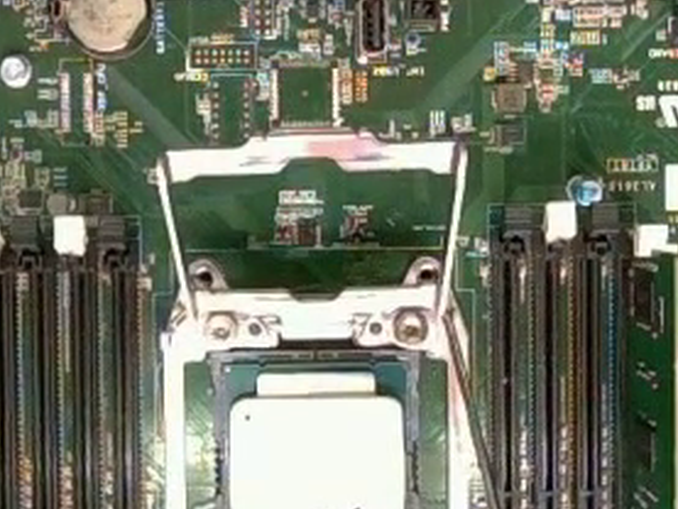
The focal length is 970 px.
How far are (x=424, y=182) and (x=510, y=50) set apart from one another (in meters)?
0.039

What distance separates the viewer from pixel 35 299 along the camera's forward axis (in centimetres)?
23.8

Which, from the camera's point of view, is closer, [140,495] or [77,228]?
[77,228]

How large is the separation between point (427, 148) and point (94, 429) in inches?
4.23

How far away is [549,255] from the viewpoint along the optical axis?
0.785ft

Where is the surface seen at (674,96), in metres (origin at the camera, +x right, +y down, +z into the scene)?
(0.084, -0.040, 0.242)

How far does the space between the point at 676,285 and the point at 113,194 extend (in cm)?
13.4

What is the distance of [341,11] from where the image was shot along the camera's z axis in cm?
23.8

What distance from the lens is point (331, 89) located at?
0.240 metres

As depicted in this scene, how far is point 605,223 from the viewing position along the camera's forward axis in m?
0.226

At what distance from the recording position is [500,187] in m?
0.243

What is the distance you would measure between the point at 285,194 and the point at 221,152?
20 millimetres

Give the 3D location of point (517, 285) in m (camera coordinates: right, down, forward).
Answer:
(0.044, 0.007, 0.243)

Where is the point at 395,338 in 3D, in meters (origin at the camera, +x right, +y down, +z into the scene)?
(0.014, 0.020, 0.239)

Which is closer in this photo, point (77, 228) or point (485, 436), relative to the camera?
point (77, 228)

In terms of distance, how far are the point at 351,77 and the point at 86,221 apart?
74 millimetres

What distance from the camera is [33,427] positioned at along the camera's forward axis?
24.2 centimetres

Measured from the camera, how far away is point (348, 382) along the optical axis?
0.239 m

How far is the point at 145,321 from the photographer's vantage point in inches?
9.55
